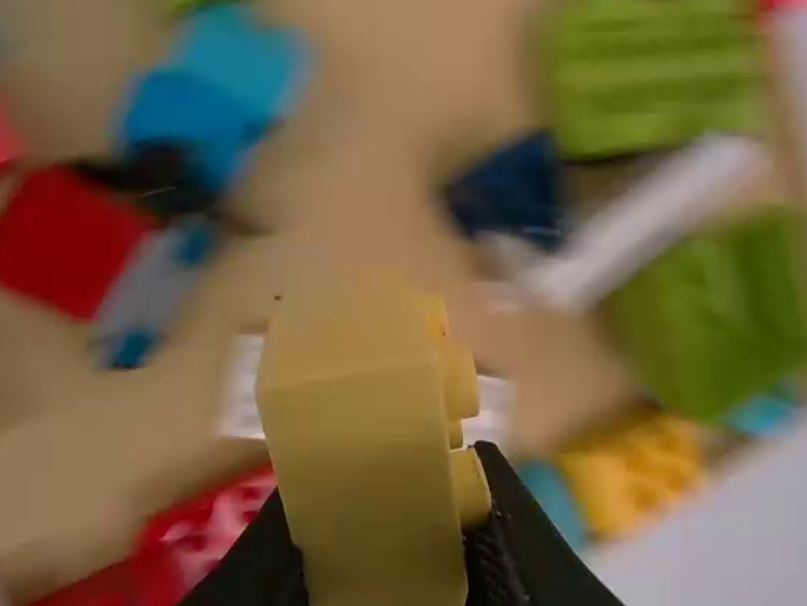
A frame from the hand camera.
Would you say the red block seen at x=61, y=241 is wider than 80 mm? no
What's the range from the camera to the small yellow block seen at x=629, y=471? about 212 mm
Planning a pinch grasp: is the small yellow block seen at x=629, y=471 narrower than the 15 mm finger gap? no
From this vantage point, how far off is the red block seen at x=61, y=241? about 148 mm
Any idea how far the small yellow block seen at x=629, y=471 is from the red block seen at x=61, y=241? about 205 mm
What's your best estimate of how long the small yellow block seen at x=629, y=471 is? about 54 mm
